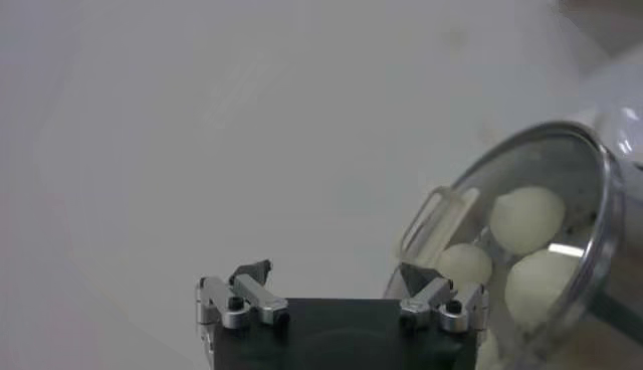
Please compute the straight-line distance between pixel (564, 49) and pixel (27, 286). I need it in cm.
~116.9 cm

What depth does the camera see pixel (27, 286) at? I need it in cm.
~57.8 cm

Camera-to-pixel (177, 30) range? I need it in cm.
~68.9 cm

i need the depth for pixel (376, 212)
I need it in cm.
~65.3 cm

